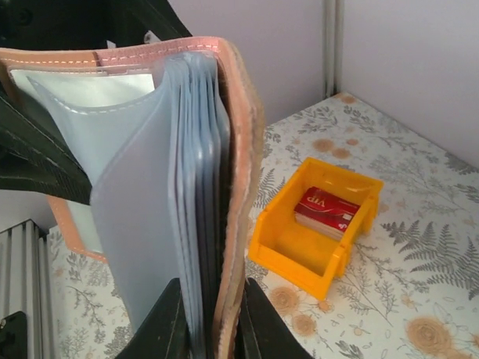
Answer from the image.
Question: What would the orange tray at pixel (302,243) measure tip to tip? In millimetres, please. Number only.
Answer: 182

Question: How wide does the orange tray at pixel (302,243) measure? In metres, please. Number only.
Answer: 0.121

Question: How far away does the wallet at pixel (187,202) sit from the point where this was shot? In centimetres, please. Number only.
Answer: 6.5

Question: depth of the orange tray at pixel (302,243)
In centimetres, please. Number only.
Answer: 51.3

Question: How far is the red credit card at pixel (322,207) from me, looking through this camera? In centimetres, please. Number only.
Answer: 51.3

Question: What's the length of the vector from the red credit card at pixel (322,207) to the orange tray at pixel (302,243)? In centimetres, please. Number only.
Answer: 6.3

